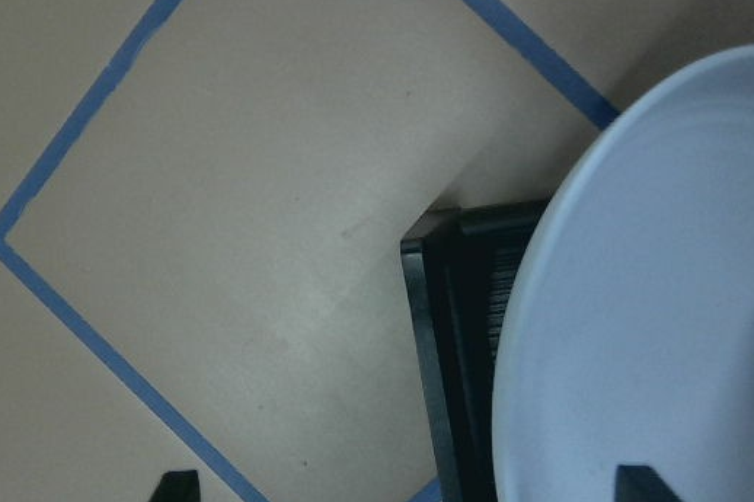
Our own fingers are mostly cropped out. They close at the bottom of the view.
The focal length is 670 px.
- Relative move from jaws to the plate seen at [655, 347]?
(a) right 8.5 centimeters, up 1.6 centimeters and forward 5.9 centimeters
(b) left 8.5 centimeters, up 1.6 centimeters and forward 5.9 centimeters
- a
